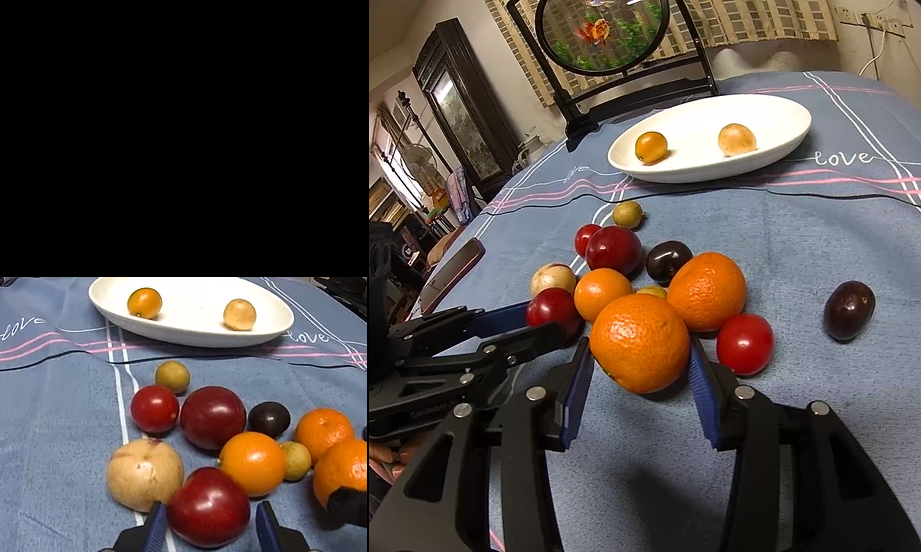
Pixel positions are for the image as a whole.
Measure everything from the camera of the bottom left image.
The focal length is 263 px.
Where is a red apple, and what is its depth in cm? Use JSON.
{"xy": [208, 509], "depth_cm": 11.2}
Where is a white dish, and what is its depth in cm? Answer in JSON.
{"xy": [191, 336], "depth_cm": 21.4}
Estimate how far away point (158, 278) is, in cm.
34.3
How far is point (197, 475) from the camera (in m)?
0.12
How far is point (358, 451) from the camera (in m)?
0.13
